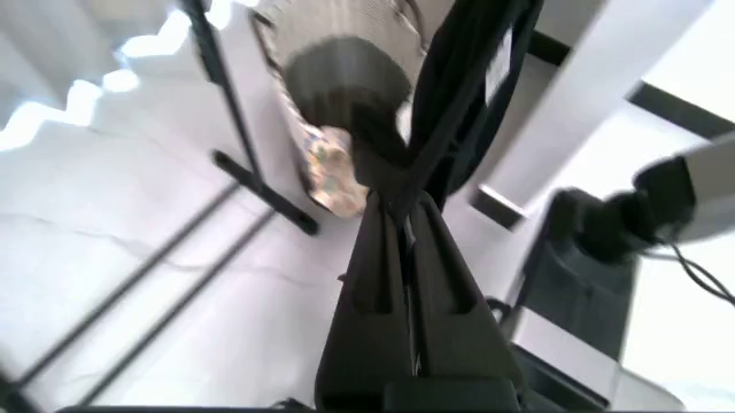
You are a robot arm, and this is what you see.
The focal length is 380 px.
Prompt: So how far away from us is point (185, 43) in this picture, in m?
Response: 1.301 m, roughly.

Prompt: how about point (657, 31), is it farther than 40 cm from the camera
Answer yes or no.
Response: yes

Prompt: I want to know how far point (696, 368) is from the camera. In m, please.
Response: About 0.925 m from the camera.

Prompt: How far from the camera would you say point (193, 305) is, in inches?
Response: 36.4 in or so.

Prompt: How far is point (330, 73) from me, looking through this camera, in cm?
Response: About 107.3 cm from the camera.

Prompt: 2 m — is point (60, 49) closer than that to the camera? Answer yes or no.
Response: yes

